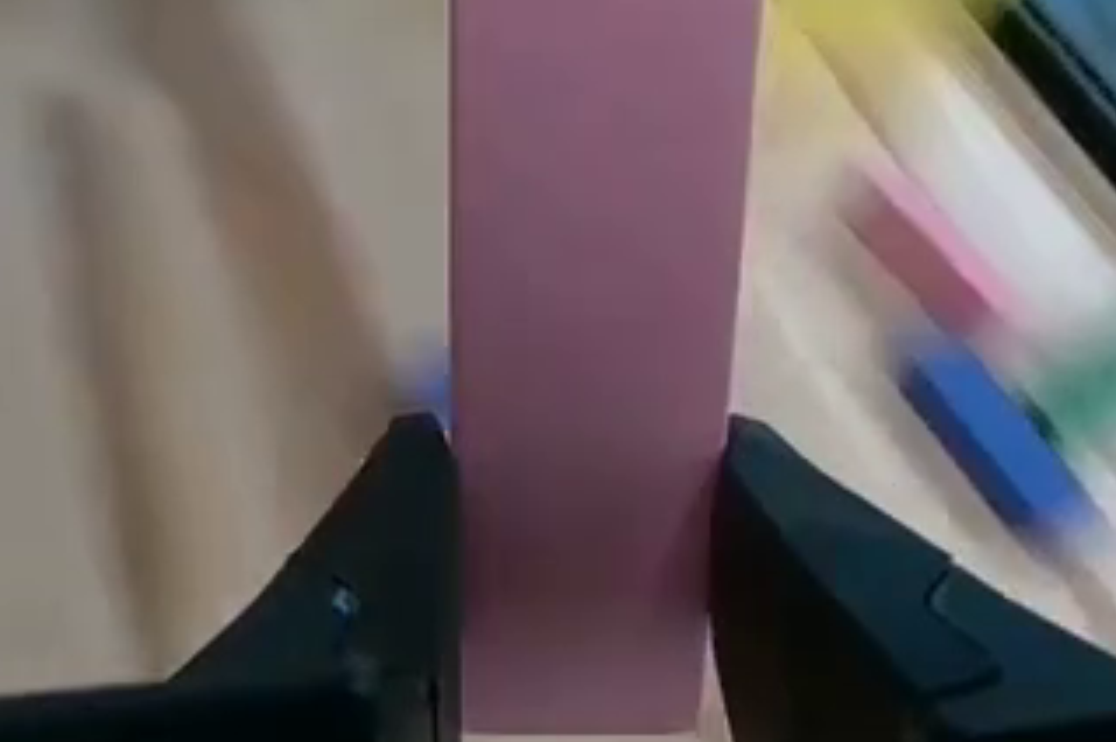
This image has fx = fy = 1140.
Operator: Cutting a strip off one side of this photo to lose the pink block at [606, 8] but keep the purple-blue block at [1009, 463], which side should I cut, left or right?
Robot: left
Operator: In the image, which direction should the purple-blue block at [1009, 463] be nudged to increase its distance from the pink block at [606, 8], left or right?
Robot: right
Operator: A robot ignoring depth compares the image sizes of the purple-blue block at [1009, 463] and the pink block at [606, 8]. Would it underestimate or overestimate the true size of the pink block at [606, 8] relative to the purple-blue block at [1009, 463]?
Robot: overestimate
